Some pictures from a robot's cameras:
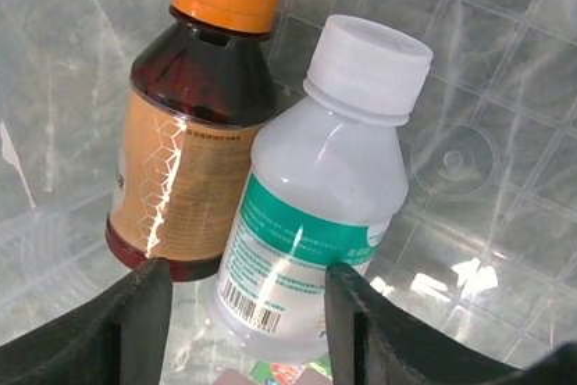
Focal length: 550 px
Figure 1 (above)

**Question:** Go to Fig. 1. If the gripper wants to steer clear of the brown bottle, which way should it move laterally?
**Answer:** right

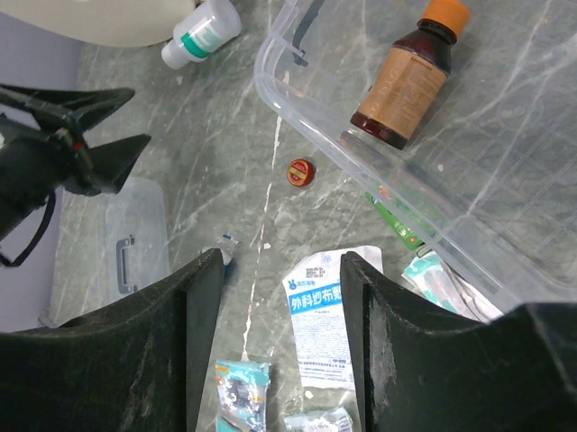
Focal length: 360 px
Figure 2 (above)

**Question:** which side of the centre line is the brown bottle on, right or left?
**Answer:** right

